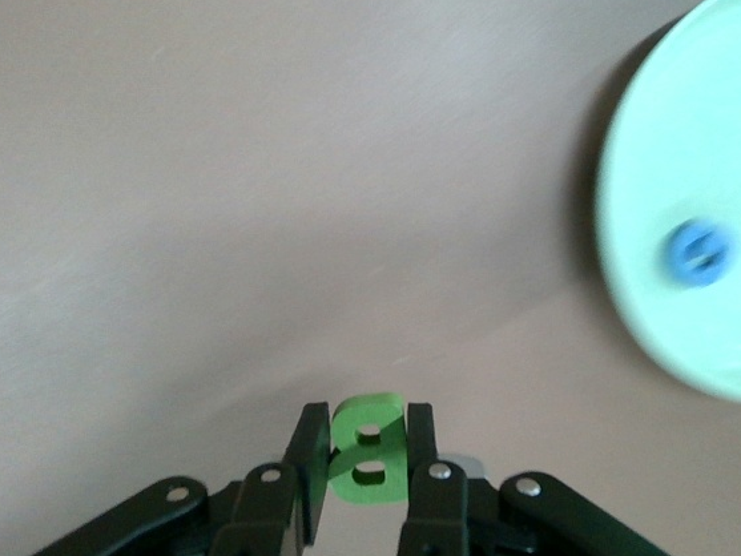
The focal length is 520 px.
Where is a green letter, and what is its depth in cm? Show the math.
Position in the image: (366, 450)
Opposite edges: (367, 395), (367, 503)
Span in pixels = 503 - 395 = 108 px
True span ≈ 3.1 cm
Distance from the camera = focal length * true span / span in pixels = 520 * 3.1 / 108 = 14.9 cm
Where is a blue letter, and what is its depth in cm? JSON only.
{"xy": [699, 253], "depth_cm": 24.8}
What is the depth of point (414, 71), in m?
0.23
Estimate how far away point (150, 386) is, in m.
0.23
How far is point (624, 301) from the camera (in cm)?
22.9
